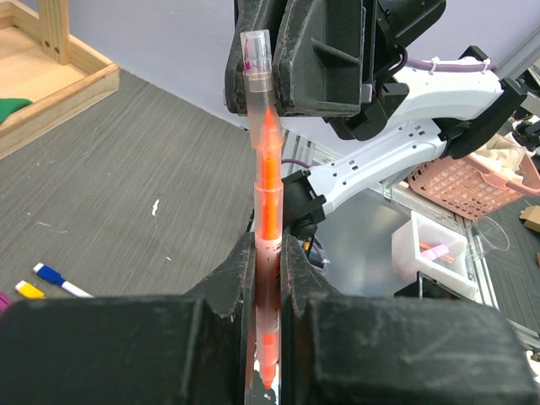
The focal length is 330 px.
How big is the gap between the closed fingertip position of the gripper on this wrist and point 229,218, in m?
0.432

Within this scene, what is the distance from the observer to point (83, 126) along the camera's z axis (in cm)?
55.9

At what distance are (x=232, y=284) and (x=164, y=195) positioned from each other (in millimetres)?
489

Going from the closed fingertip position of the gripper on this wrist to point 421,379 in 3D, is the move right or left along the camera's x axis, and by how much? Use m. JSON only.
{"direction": "right", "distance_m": 0.016}

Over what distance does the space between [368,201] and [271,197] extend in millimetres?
696

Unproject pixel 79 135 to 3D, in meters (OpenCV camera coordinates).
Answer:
(-0.318, -0.114, 0.546)

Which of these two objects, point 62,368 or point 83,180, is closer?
point 62,368

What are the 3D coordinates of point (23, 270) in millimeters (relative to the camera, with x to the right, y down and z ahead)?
(-303, 82, 401)

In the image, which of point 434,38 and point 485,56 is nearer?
point 485,56

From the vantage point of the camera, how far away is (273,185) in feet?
0.349

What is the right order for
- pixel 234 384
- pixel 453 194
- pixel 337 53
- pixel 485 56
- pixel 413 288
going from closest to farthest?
pixel 234 384 → pixel 337 53 → pixel 485 56 → pixel 413 288 → pixel 453 194

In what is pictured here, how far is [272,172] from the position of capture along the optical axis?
104mm

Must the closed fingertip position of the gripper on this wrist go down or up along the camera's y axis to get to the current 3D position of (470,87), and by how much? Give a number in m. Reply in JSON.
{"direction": "up", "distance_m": 0.145}

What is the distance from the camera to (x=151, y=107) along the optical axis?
2.136ft

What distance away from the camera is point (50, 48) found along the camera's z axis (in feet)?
1.962

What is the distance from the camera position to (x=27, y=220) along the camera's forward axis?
1.431ft

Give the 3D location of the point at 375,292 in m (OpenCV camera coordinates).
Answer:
(0.195, 0.165, 0.616)

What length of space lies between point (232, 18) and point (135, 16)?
7.90 inches

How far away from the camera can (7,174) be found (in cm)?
46.0

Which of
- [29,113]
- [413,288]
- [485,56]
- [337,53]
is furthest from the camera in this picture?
[413,288]

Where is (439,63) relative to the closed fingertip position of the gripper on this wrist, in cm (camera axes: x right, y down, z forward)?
(18.4, -16.8, 20.3)

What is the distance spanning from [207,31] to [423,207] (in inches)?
25.55

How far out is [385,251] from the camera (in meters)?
0.692

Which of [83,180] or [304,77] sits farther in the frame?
[83,180]

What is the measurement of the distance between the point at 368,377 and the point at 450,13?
0.693 meters

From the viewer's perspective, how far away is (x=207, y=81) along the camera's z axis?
728mm

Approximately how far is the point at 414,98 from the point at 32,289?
472 millimetres
